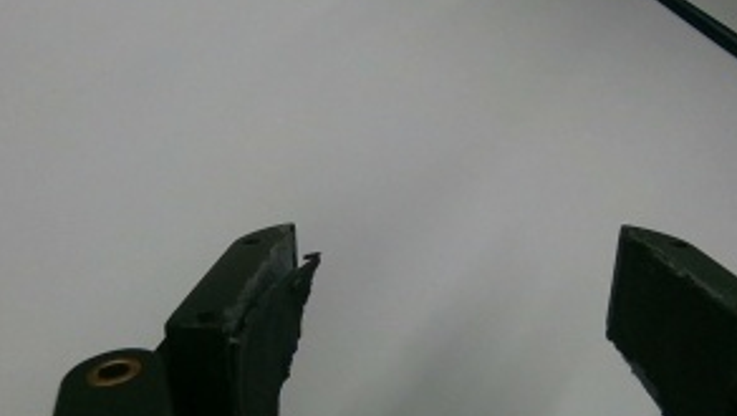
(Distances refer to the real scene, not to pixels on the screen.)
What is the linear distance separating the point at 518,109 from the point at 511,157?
2.9 cm

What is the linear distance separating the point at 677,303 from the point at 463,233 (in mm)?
131

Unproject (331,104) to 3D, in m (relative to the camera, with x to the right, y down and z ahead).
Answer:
(-0.016, -0.045, 0.246)

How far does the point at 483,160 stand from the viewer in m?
0.229

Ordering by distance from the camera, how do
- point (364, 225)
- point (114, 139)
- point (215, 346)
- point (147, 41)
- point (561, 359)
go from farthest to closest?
point (147, 41) → point (114, 139) → point (364, 225) → point (561, 359) → point (215, 346)

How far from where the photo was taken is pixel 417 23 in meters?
0.279

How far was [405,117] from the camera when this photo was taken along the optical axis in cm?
24.2

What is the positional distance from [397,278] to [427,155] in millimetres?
60

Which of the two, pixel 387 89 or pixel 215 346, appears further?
pixel 387 89

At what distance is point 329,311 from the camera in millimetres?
189

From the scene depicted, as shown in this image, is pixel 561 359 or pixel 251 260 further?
pixel 561 359

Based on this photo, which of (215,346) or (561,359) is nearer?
(215,346)

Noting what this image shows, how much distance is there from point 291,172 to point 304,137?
20mm

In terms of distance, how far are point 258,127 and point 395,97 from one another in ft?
0.202

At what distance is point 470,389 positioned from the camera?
0.569 ft

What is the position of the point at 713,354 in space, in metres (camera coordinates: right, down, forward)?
(0.047, 0.020, 0.070)

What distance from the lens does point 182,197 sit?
21.6 centimetres

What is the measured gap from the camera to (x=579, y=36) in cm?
27.7

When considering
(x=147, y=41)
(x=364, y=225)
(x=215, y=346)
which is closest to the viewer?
(x=215, y=346)

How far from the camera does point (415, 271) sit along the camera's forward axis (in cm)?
19.8

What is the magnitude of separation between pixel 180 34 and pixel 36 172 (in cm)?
9.3

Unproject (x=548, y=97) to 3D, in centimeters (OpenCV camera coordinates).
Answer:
(8.4, -5.2, 25.1)

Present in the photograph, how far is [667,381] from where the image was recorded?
0.079 metres
